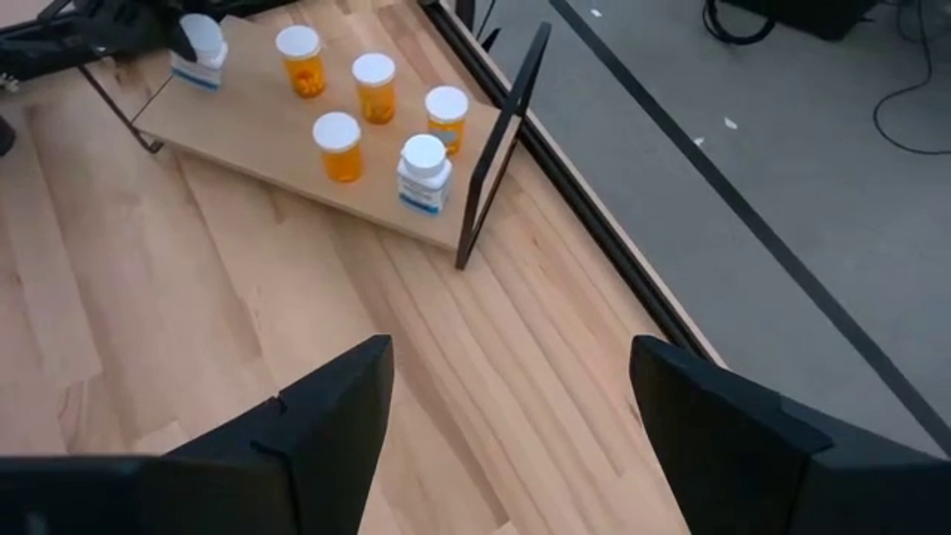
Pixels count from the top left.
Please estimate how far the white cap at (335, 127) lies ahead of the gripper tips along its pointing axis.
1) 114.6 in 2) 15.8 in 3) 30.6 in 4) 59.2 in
2) 15.8 in
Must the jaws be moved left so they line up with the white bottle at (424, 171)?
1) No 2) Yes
2) Yes
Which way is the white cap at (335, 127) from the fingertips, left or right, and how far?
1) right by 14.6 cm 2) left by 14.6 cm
2) left by 14.6 cm
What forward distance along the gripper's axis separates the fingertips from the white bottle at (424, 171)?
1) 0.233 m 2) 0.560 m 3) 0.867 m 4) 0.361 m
4) 0.361 m
